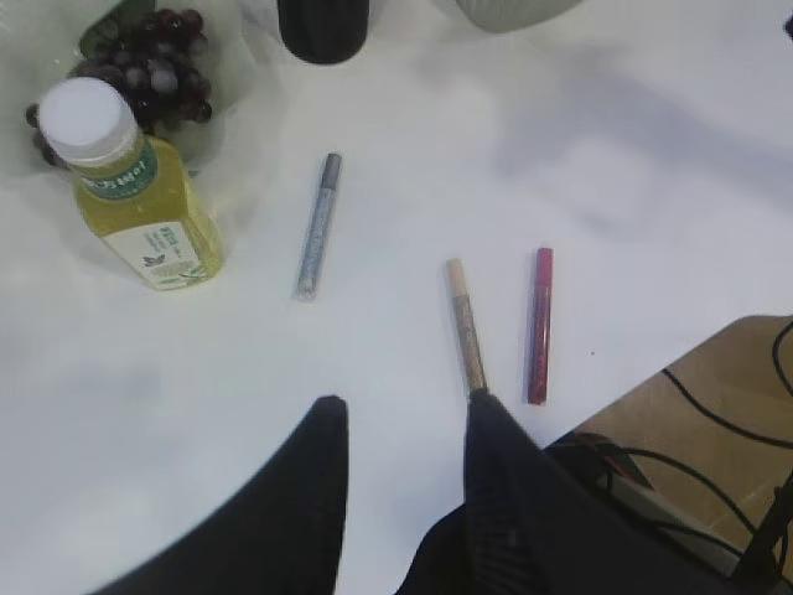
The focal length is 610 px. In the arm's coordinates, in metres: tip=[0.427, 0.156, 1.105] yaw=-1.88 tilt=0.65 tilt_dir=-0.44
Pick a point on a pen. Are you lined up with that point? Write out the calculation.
Pen: pixel (543, 282)
Spot straight below the gripper: (353, 446)
Offset right in the image ≈ 0.150 m
Offset up in the image ≈ 0.130 m
Image right, in the arm's axes = (cos(yaw), sin(yaw)) = (cos(-1.88), sin(-1.88)) = (-0.304, -0.953)
Image up, in the arm's axes = (-sin(yaw), cos(yaw)) = (0.953, -0.304)
Move = offset right × image right + offset up × image up = 0.150 × (-0.304, -0.953) + 0.130 × (0.953, -0.304) = (0.078, -0.182) m
Target = tip + move = (0.427, 0.156) + (0.078, -0.182) = (0.505, -0.026) m
Length of the move = √(0.078² + (-0.182)²) = 0.198 m
Lined up (within 0.02 m)? 0.198 ≥ 0.02, so no
